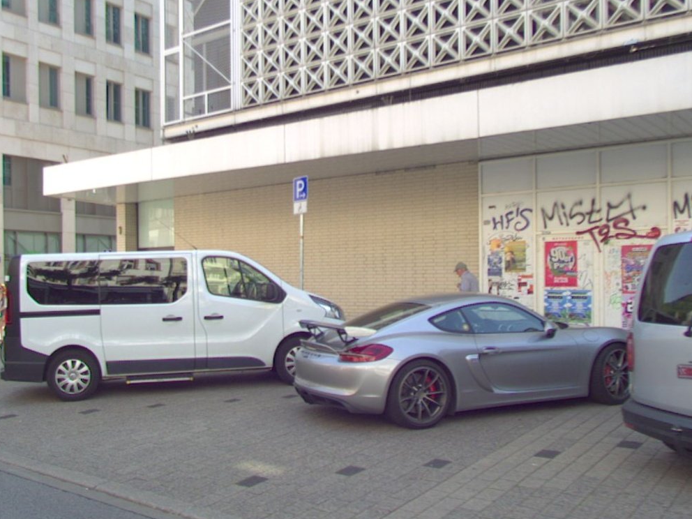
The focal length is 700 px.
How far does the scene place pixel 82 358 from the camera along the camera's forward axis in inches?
345

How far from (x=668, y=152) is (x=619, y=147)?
2.56 feet

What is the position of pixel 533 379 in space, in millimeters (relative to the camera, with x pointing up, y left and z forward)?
(-1222, -1939, 7444)

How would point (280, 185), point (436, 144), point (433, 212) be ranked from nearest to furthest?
point (436, 144)
point (433, 212)
point (280, 185)

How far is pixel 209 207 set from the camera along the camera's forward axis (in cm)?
1859

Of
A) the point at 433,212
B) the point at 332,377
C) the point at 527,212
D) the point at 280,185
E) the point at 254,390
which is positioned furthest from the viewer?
the point at 280,185

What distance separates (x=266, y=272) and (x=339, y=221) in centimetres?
685

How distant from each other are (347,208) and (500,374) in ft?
30.4

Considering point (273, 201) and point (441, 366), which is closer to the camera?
point (441, 366)

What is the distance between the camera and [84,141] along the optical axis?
121ft

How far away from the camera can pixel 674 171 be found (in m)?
12.5

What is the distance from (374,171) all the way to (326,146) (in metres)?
2.60

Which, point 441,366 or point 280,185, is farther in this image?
point 280,185

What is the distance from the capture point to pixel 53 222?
3513 cm

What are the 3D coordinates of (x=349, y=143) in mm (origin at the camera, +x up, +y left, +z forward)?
(2066, -51, 12915)

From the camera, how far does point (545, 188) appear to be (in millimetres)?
13680

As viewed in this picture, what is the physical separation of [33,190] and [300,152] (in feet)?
84.1

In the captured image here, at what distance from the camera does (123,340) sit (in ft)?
29.3

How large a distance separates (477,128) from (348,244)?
5.27m

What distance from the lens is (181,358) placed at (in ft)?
29.9

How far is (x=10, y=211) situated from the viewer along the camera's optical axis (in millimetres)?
33233

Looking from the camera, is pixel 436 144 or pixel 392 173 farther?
pixel 392 173

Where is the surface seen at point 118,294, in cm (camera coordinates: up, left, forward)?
(-44, 296, 882)
